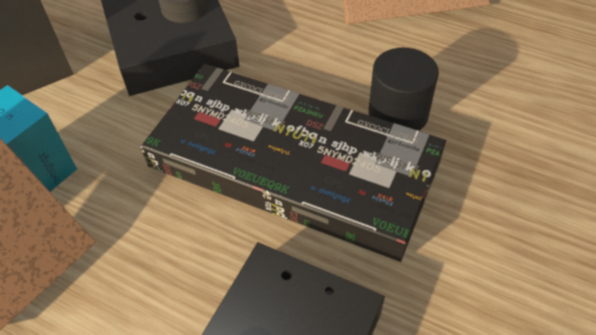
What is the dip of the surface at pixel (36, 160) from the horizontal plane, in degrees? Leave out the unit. 90
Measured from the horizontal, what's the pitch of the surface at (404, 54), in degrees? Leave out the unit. 0
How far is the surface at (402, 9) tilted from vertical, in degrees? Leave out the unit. 41
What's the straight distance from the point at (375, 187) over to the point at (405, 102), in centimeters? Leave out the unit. 5.8
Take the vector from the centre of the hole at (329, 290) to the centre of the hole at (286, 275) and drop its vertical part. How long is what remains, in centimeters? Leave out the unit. 2.3
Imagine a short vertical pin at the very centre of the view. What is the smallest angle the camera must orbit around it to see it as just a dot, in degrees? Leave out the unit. 37
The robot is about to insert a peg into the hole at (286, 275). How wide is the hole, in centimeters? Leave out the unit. 0.5
